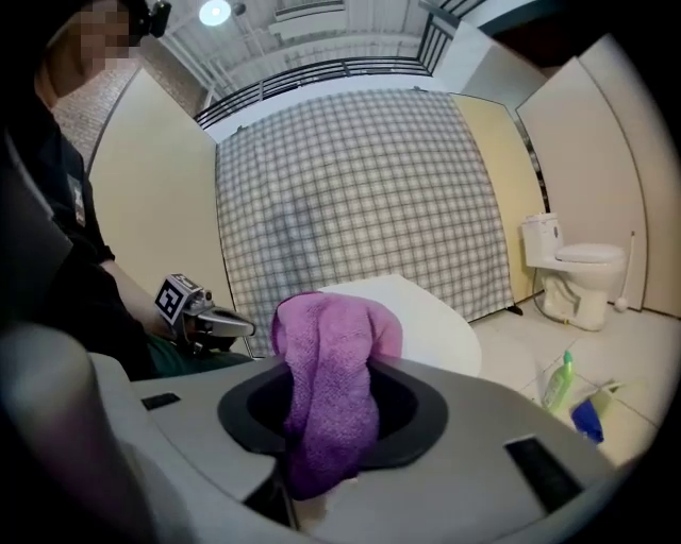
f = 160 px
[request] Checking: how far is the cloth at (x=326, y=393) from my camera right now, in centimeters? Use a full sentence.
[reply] The cloth at (x=326, y=393) is at a depth of 7.9 centimeters.
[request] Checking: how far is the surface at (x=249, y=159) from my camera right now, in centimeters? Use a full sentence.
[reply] The surface at (x=249, y=159) is at a depth of 90.4 centimeters.
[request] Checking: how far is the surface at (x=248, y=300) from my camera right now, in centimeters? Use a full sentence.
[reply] The surface at (x=248, y=300) is at a depth of 101.0 centimeters.
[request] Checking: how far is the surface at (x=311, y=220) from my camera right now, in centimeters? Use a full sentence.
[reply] The surface at (x=311, y=220) is at a depth of 89.4 centimeters.
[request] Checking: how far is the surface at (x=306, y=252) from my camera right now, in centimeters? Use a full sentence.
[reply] The surface at (x=306, y=252) is at a depth of 90.7 centimeters.
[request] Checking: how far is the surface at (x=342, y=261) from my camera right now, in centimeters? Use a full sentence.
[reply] The surface at (x=342, y=261) is at a depth of 89.4 centimeters.
